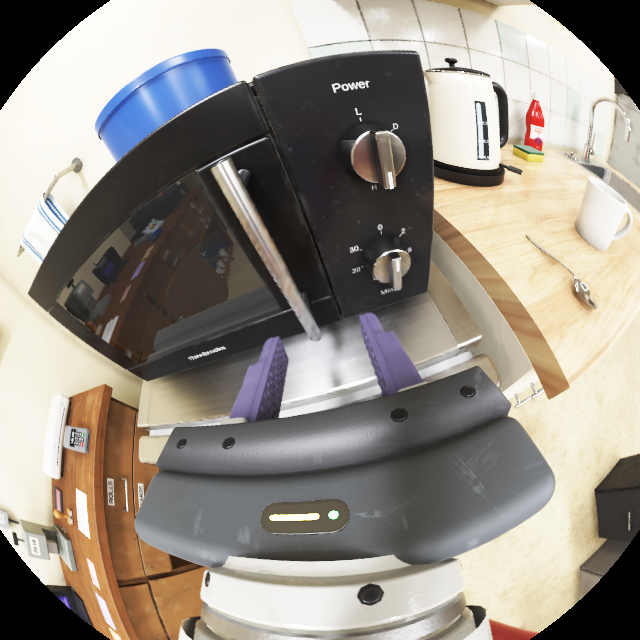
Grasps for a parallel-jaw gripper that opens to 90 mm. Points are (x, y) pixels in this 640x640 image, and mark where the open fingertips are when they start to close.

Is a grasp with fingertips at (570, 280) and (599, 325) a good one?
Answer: No

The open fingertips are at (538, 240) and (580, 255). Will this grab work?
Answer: No

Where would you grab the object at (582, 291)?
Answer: [[554, 279], [596, 291]]

